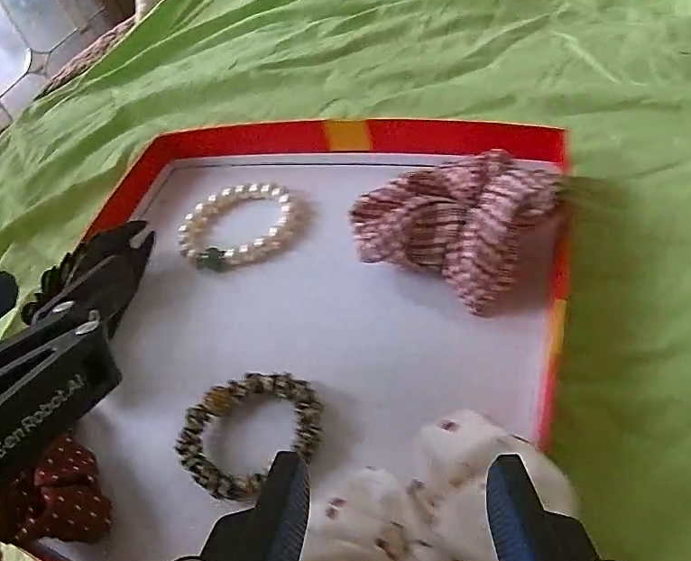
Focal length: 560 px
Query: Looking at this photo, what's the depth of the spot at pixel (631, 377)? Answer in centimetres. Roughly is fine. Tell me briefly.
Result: In this image, the depth of the spot at pixel (631, 377) is roughly 20 centimetres.
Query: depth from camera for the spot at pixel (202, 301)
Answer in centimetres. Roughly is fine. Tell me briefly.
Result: The spot at pixel (202, 301) appears at a camera distance of 28 centimetres.
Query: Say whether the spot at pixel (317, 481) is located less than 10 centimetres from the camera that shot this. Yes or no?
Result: No.
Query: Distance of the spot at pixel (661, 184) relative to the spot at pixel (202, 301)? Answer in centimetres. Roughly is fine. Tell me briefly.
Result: The distance from the spot at pixel (202, 301) to the spot at pixel (661, 184) is 25 centimetres.
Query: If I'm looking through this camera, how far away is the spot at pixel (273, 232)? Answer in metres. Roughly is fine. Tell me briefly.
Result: Seen from the camera, the spot at pixel (273, 232) lies at a depth of 0.29 metres.
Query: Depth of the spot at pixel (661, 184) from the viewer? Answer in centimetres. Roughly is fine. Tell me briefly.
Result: In this image, the depth of the spot at pixel (661, 184) is roughly 26 centimetres.
